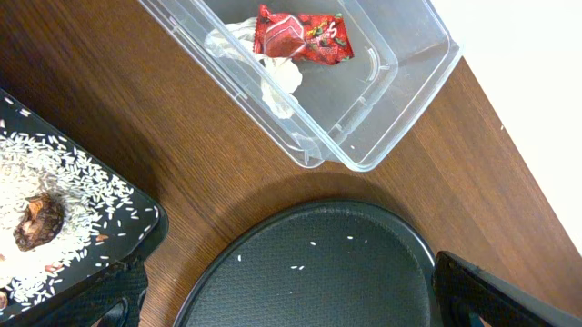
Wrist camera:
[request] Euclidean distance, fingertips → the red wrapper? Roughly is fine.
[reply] About 269 mm from the red wrapper.
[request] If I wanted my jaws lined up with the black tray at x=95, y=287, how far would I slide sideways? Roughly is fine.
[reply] Roughly 47 mm to the left for the black tray at x=95, y=287.
